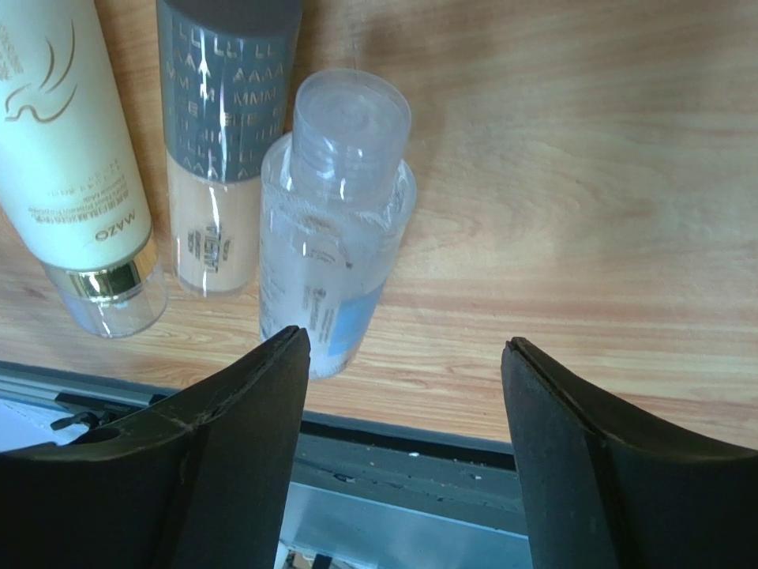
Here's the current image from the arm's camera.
Input: Would the gripper's fingertips need to travel more than 0.05 m in a straight line to reach the beige bottle @ (217, 178)?
Output: Yes
Input: Which direction, right or left, gets the cream tube @ (37, 130) over to the beige bottle @ (217, 178)?
Output: Right
